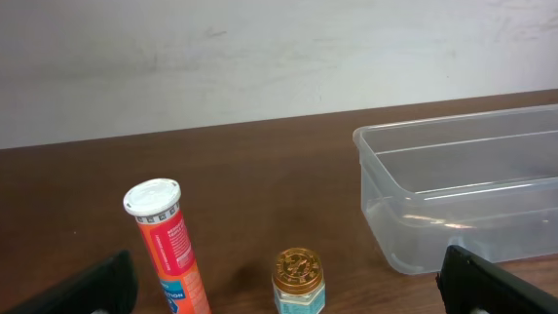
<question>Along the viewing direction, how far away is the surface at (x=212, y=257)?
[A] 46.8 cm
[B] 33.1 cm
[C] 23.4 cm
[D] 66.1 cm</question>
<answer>B</answer>
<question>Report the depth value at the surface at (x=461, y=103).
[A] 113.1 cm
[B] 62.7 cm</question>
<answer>B</answer>
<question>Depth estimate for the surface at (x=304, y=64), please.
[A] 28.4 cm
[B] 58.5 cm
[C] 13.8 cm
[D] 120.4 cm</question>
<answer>B</answer>
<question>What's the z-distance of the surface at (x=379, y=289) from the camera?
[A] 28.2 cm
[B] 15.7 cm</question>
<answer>A</answer>
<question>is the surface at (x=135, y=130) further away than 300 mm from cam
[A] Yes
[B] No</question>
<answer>A</answer>
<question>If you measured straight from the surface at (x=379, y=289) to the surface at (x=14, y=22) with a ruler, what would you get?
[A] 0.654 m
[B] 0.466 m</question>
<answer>A</answer>
